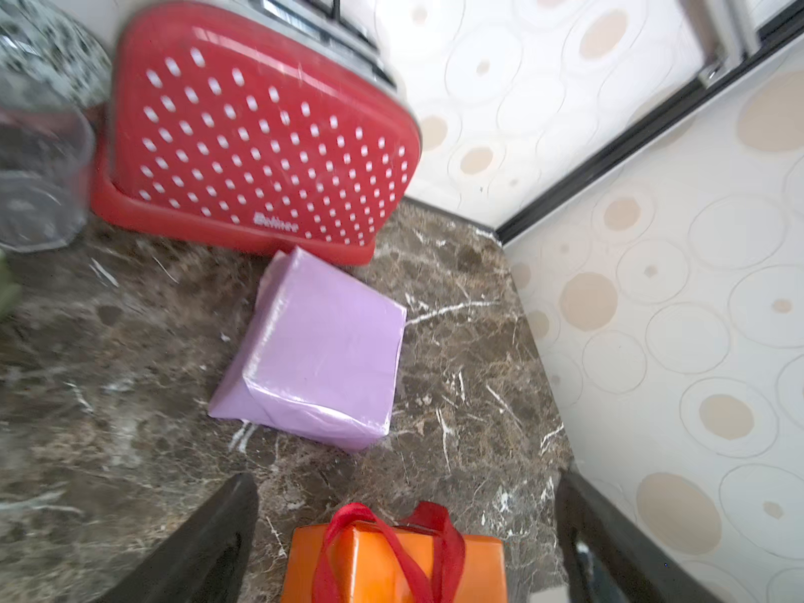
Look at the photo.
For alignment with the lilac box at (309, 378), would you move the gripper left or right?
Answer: left
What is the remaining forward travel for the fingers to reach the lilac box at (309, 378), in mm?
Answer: 150
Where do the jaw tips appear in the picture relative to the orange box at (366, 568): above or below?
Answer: above
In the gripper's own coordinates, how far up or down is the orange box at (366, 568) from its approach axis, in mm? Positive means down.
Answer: 138
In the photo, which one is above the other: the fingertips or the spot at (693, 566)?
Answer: the fingertips
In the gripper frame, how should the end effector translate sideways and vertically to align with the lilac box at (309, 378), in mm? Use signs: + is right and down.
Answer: (-75, 83)
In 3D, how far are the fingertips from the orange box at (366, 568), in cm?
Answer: 14.9
